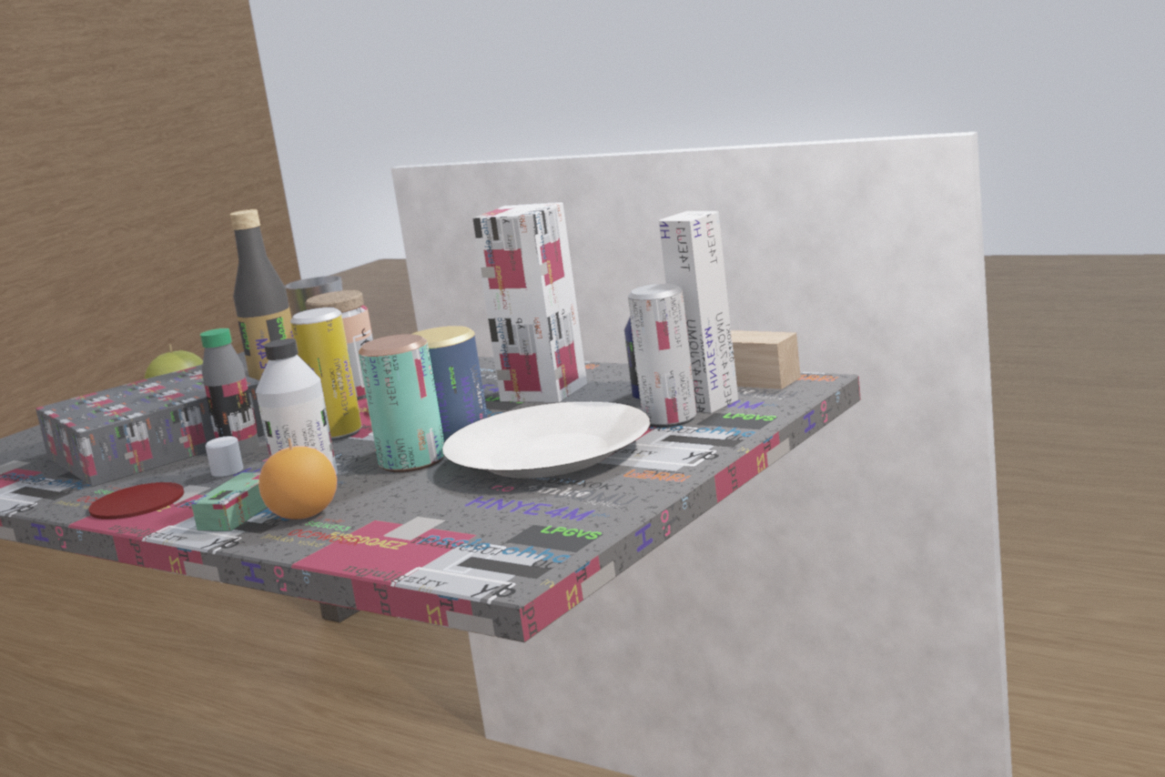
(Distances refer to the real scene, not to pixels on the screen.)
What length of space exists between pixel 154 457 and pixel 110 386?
3.978m

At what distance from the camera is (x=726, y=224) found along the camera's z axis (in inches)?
73.81

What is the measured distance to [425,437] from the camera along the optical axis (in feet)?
4.328

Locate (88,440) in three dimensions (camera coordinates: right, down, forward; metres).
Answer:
(-0.502, 0.053, 1.406)

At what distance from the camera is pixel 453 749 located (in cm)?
244.2

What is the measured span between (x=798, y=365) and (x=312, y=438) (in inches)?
20.06

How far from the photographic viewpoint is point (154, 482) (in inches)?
54.62

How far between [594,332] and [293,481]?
0.912 m

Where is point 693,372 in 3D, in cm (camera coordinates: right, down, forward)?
(11.0, -1.6, 138.0)

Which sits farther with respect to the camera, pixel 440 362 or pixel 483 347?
pixel 483 347

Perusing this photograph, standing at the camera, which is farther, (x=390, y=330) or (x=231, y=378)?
(x=390, y=330)

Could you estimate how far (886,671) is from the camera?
6.362 ft

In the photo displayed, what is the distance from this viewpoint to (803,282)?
183.4cm

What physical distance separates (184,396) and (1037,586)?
1.882m

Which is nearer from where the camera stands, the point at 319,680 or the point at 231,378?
the point at 231,378

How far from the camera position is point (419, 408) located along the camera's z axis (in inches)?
51.60

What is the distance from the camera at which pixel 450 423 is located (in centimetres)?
136.9

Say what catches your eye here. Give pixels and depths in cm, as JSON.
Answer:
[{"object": "box", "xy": [229, 504], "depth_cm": 122.6}, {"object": "bottle", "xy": [258, 294], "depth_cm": 156.8}]
